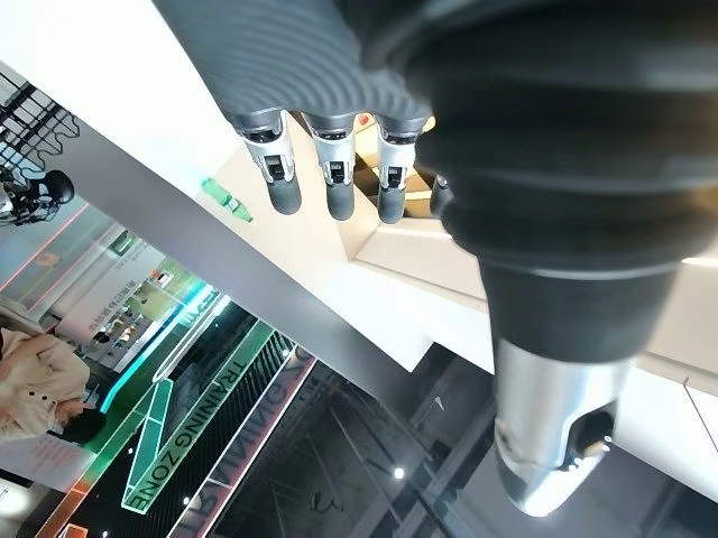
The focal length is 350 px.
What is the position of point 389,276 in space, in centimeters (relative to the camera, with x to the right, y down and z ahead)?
(6.4, -4.3, 114.3)

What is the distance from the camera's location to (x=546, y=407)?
0.080m

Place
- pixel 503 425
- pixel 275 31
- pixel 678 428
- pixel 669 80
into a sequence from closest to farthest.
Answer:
pixel 669 80
pixel 275 31
pixel 503 425
pixel 678 428

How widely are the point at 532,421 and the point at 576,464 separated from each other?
0.018 metres

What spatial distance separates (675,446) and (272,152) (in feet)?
2.949

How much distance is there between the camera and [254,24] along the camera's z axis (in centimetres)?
6.6

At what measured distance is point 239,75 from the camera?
3.09 inches

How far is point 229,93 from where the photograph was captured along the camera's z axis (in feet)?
0.277

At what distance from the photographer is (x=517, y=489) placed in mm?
103

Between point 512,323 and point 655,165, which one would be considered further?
point 512,323

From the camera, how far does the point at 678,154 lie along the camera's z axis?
4.9cm

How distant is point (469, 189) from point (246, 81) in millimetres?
56

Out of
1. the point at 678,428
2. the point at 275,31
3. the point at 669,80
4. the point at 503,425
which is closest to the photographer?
the point at 669,80

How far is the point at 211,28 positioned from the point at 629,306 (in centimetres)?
9.3

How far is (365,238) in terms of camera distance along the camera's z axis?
138.3cm

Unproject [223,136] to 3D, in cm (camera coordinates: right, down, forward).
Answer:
(-36.6, -38.3, 89.0)

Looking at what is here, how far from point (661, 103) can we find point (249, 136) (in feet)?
0.338

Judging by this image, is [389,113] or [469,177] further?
[389,113]

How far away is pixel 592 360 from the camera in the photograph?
69 mm

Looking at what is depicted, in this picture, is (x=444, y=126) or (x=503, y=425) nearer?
(x=444, y=126)

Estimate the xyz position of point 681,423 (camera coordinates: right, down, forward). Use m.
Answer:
(0.510, 0.220, 0.592)

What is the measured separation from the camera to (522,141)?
0.054 metres

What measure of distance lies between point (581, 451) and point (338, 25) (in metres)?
0.105
